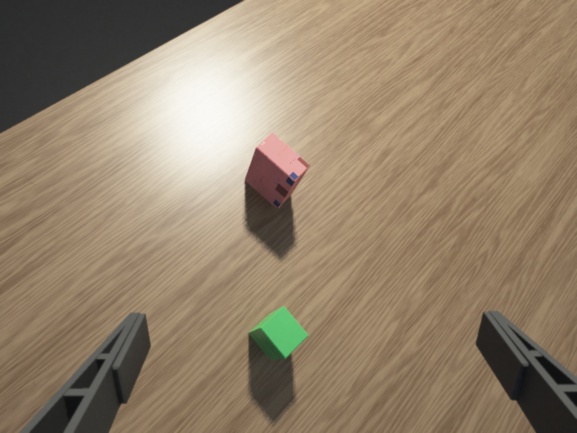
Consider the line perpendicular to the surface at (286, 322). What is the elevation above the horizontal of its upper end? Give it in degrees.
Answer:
90°.
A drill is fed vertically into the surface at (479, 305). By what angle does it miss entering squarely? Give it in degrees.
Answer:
0°.
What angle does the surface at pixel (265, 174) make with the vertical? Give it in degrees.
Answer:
0°.
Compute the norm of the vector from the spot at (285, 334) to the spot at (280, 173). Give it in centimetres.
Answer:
12.9 centimetres.
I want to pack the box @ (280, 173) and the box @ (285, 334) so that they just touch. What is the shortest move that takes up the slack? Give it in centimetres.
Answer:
9.9 centimetres.
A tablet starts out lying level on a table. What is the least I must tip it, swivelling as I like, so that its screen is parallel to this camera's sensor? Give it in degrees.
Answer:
24°.
